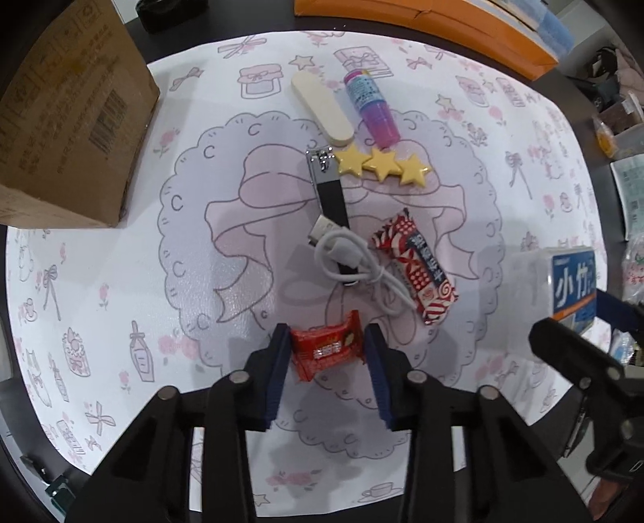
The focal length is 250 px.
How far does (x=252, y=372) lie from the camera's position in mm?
81

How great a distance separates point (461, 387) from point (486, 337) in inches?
1.57

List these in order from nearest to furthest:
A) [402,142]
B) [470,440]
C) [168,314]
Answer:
[470,440], [168,314], [402,142]

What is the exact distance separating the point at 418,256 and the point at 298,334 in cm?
7.5

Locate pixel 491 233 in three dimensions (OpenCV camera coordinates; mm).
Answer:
(118, -24, 149)

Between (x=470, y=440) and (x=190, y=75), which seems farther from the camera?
(x=190, y=75)

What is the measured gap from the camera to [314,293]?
0.428ft

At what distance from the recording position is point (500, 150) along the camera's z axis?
15.6cm

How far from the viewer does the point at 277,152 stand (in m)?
0.131

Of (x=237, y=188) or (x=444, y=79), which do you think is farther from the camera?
(x=444, y=79)

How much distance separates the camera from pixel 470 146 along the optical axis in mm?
151

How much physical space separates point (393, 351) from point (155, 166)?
0.558 ft

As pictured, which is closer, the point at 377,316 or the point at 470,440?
the point at 470,440

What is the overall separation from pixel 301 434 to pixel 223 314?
0.087 m

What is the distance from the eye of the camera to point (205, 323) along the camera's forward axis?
121 mm

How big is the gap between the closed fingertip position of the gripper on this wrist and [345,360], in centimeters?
2.1

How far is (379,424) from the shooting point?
0.434 feet

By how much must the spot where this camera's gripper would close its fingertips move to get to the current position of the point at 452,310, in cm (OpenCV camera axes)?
(8.0, -0.7, 1.1)

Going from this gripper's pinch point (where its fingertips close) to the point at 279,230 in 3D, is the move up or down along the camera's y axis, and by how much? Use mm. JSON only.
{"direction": "up", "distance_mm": 54}

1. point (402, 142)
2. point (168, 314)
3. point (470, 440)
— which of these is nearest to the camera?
point (470, 440)

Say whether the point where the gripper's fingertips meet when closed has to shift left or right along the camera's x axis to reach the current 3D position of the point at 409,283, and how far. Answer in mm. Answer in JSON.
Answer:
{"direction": "right", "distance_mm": 45}

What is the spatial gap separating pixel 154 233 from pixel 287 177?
0.284ft

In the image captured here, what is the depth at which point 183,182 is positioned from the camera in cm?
12.2

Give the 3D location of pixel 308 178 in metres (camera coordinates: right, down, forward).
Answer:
(-0.011, -0.049, 0.133)

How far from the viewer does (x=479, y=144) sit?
0.152 meters

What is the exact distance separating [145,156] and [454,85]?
25.1cm

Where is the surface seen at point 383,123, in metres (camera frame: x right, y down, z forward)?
(0.033, -0.084, 0.126)
